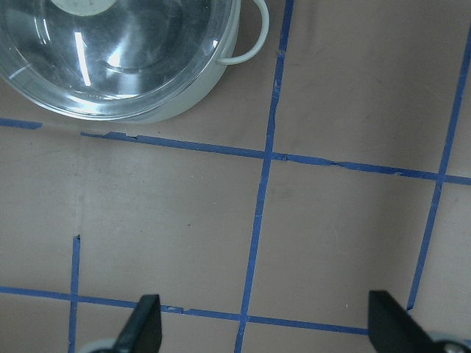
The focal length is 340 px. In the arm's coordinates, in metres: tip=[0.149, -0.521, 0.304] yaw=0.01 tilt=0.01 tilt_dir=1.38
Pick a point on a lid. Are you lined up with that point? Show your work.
Lid: pixel (90, 59)
Where the gripper would land: (246, 196)
Gap right in the image ≈ -0.159 m
Gap up in the image ≈ 0.164 m
Image right, in the arm's axes = (cos(yaw), sin(yaw)) = (cos(0.01), sin(0.01)) = (1.000, 0.010)
Image up, in the arm's axes = (-sin(yaw), cos(yaw)) = (-0.010, 1.000)
Move = gap right * image right + gap up * image up = -0.159 * (1.000, 0.010) + 0.164 * (-0.010, 1.000) = (-0.161, 0.162) m
Goal = tip + move = (0.149, -0.521) + (-0.161, 0.162) = (-0.012, -0.359) m
Length of the move = sqrt((-0.161)^2 + 0.162^2) = 0.228 m
Lined up (within 0.02 m)? 0.228 >= 0.02, so no
